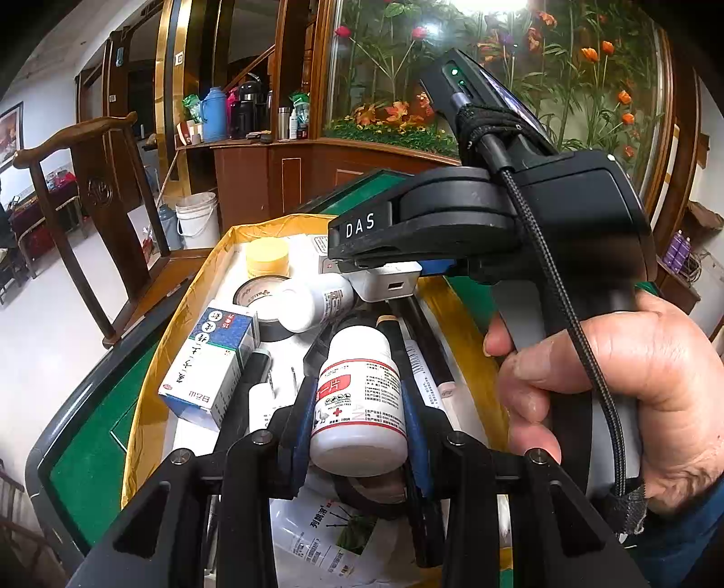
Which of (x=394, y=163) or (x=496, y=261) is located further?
(x=394, y=163)

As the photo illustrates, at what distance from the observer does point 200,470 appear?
2.37 inches

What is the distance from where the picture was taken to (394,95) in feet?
3.313

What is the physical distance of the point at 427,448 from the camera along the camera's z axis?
0.068 metres

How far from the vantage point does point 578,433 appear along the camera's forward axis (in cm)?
6.4

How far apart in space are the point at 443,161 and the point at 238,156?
105.0 cm

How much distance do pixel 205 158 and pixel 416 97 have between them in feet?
4.712

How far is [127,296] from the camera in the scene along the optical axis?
0.595 metres

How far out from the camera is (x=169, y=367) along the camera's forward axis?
13.5 centimetres

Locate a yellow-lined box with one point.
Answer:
[150,362]

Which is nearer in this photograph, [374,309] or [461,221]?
[461,221]

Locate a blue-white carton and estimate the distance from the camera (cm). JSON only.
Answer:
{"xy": [208, 367], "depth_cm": 13.2}

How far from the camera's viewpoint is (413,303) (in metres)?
0.228

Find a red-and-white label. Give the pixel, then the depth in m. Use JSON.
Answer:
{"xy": [360, 398], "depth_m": 0.088}

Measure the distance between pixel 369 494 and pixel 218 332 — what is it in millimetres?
122

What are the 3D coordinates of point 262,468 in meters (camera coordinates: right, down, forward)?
(-0.025, 0.041, 0.061)

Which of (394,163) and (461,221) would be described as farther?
(394,163)

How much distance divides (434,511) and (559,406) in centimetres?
7.3

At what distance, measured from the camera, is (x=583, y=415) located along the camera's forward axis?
0.209 feet

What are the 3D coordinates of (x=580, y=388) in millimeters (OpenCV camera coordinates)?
(68, 23, 62)
